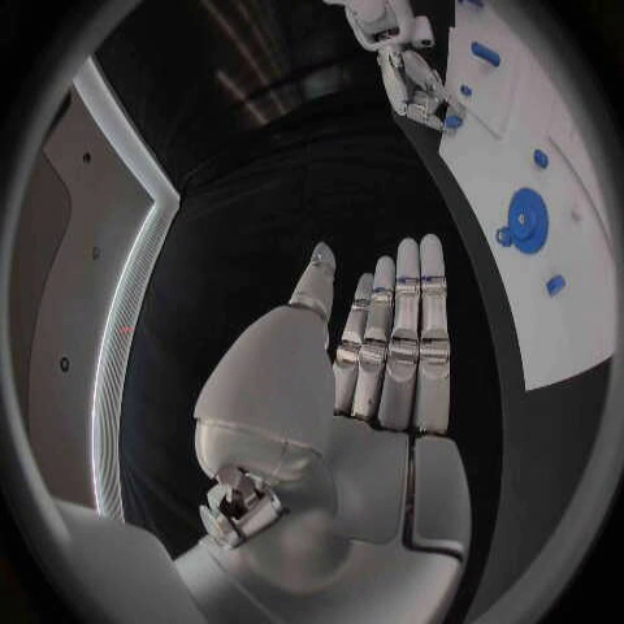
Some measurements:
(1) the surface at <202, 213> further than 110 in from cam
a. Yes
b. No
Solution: b.
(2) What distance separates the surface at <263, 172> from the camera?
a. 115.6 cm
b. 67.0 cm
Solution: a.
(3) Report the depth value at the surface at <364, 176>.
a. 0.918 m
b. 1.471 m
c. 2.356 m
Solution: a.
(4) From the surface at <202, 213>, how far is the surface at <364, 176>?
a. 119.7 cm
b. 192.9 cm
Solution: a.
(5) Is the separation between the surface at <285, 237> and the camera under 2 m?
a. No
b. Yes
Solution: b.
